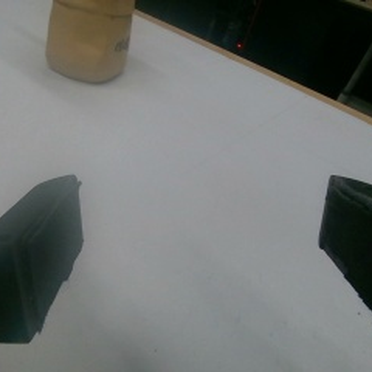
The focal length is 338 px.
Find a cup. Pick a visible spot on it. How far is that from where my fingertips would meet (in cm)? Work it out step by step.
Where the fingertips would meet: at (201, 205), depth ≈ 11.2 cm
Cup: at (89, 39), depth ≈ 28.1 cm
Forward = object depth - fingertip depth = 28.1 - 11.2 = 16.9 cm
Right of the fingertips ≈ -8.0 cm
Down from the fingertips ≈ -12.9 cm
Total distance = √(forward² + right² + down²) = √(16.9² + (-8.0)² + (-12.9)²) = 22.7 cm
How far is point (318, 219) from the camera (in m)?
0.23
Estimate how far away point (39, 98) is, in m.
0.26
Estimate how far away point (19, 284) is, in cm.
6.5
